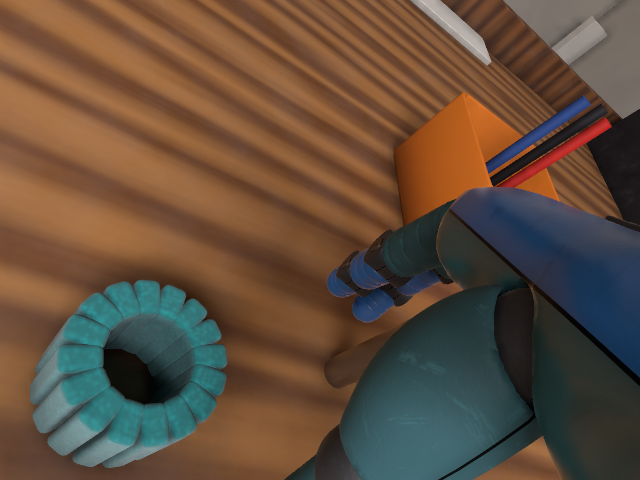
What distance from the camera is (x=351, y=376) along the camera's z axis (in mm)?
288

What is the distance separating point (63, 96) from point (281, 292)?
0.18 metres

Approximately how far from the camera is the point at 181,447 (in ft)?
0.74

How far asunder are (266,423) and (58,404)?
0.12 meters

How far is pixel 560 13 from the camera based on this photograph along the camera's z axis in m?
1.96

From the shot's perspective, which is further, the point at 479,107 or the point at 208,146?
the point at 479,107

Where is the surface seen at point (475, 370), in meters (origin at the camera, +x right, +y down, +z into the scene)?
(0.026, 0.022, 0.079)

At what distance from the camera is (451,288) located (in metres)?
0.45

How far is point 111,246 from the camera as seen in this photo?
25.4 centimetres

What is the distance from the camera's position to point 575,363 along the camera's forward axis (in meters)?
0.06

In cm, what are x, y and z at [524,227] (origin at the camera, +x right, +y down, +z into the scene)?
(4.1, -0.2, 9.5)

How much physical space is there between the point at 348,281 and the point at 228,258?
12.6 centimetres

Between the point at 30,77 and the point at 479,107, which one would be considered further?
the point at 479,107

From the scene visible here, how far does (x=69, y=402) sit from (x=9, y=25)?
239 mm

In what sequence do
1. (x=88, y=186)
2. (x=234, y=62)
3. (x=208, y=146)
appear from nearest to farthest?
(x=88, y=186)
(x=208, y=146)
(x=234, y=62)

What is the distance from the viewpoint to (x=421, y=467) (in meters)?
0.09

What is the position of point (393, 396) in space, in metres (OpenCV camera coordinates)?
(0.013, 0.029, 0.087)

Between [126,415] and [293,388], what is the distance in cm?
12.6

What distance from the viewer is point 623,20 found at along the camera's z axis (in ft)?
6.17

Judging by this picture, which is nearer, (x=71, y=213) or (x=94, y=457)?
(x=94, y=457)

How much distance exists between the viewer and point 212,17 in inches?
16.40

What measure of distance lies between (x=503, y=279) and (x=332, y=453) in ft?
0.17

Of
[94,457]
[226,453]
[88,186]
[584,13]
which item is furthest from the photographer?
[584,13]
